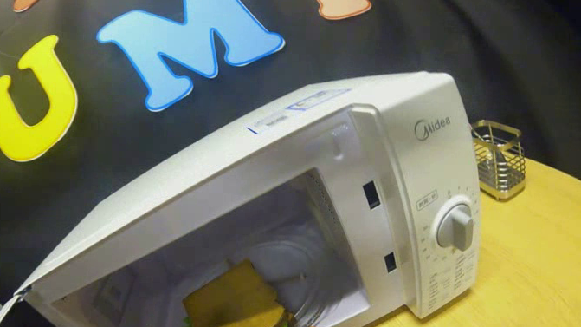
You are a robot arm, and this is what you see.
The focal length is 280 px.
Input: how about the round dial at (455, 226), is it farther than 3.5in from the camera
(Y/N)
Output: Y
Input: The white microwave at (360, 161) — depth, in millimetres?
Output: Estimated at 173mm.
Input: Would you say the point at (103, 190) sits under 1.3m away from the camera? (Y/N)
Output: Y
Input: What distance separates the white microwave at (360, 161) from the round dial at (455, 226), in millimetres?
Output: Roughly 89mm in a straight line.
